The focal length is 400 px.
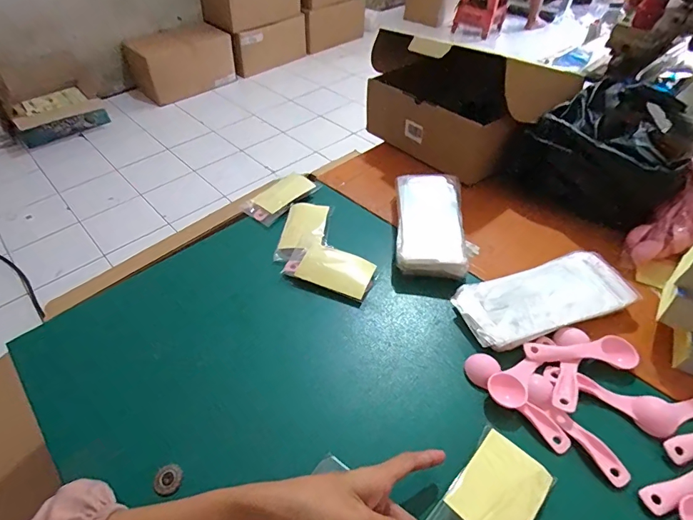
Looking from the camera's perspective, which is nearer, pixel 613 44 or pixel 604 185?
pixel 604 185

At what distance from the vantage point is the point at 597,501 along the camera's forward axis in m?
0.36

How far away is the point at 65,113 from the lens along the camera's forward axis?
210.1 cm

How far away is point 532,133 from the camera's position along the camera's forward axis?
0.60 metres

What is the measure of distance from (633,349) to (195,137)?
2.28 metres

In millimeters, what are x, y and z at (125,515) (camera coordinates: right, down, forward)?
(-161, 185, 283)

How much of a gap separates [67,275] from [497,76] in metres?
1.75

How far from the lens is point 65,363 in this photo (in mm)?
453

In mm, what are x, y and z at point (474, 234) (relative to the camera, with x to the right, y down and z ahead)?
(182, -36, 591)

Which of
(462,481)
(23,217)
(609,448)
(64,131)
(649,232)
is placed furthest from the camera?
(64,131)

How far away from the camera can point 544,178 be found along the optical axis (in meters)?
0.62

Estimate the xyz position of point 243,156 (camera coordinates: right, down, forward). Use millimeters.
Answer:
(-561, -556, 2138)

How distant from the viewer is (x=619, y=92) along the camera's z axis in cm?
59.3

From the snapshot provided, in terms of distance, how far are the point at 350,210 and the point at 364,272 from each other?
0.14 m

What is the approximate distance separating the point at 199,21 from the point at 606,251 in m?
2.63

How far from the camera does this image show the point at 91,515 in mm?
280

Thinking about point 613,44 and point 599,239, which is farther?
point 613,44

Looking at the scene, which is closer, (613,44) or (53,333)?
(53,333)

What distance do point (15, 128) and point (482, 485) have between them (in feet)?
8.84

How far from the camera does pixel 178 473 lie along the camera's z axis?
13.68 inches

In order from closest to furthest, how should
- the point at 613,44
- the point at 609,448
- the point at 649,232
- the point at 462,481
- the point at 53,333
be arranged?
the point at 462,481
the point at 609,448
the point at 53,333
the point at 649,232
the point at 613,44

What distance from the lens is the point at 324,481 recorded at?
0.936 feet

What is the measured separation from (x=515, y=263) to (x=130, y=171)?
2041mm
